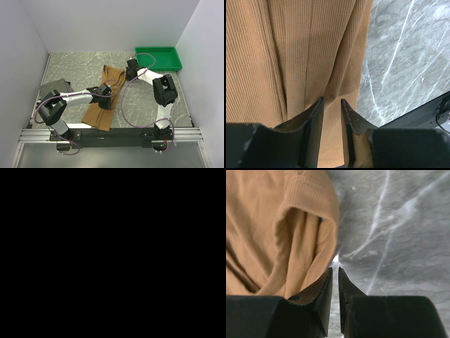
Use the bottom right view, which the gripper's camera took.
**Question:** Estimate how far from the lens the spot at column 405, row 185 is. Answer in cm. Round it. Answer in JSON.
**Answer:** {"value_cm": 13}

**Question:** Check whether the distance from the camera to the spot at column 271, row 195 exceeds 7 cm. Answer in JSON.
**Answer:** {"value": true}

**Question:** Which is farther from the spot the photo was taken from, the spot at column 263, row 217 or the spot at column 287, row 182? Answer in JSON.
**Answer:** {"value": "spot at column 263, row 217"}

